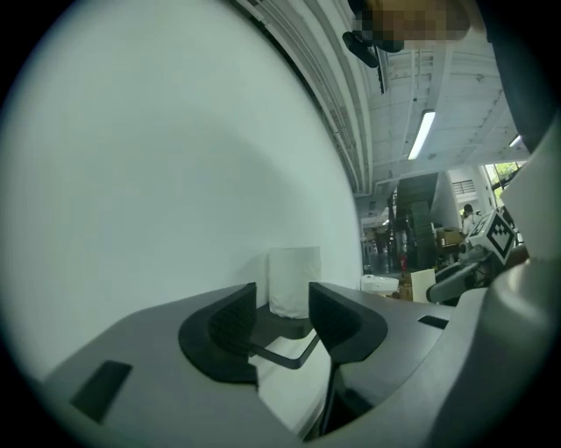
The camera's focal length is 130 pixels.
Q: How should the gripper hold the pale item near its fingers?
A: gently, without crushing it
Q: I'd like the distance from the camera to the spot located at (294, 280). Measure in inches.
A: 7.1
Q: pixel (399, 226) vs pixel (356, 157), which is further away
A: pixel (399, 226)
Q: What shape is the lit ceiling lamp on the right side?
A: a long, thin bar
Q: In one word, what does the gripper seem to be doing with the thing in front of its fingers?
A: grasping
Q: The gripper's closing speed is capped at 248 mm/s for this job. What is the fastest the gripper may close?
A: 248 mm/s
